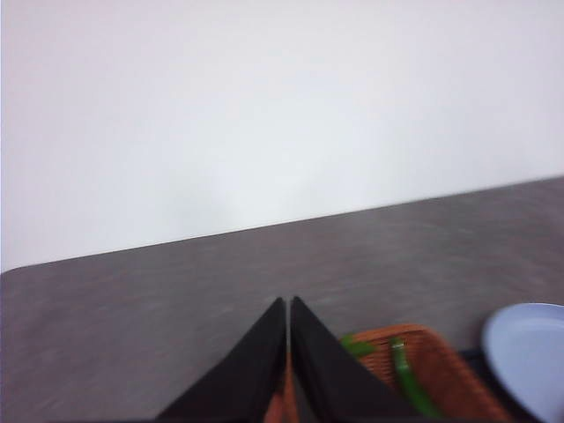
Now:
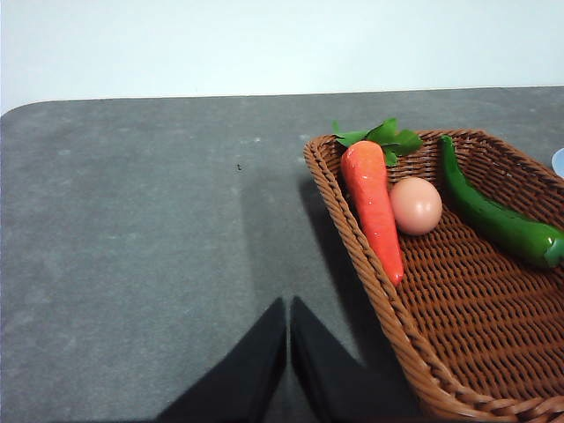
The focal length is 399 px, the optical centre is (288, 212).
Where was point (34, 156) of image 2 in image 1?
[19, 366]
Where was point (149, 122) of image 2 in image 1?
[122, 295]
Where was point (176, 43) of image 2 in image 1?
[141, 205]
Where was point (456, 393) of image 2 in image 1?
out of view
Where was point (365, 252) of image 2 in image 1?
out of view
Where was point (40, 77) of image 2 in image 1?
[9, 251]
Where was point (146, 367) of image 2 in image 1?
out of view
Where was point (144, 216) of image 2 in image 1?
out of view
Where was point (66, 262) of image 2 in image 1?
out of view
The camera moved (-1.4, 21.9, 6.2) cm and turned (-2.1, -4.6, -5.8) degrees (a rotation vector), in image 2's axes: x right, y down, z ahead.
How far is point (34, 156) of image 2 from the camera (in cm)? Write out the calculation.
Match in image 1: (19, 366)
Lens distortion: small
Corrected for the turn = (19, 366) rotated by (2.1, 4.6, 5.8) degrees = (54, 318)
Parallax in y = 318 - 156 = 162 px
Pixels from centre = 318 - 212 = 106 px
Depth = (focal length * move down - pixels from centre * move ahead) / parallax = (399 * 21.9 - 106 * 6.2) / 162 = (8738.1 - 657.2) / 162 = 8080.9 / 162 = 49.9 cm
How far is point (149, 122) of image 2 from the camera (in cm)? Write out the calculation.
Match in image 1: (122, 295)
Lens distortion: small
Corrected for the turn = (122, 295) rotated by (2.1, 4.6, 5.8) degrees = (153, 263)
Parallax in y = 263 - 122 = 141 px
Pixels from centre = 263 - 212 = 51 px
Depth = (focal length * move down - pixels from centre * move ahead) / parallax = (399 * 21.9 - 51 * 6.2) / 141 = (8738.1 - 316.2) / 141 = 8421.9 / 141 = 59.7 cm
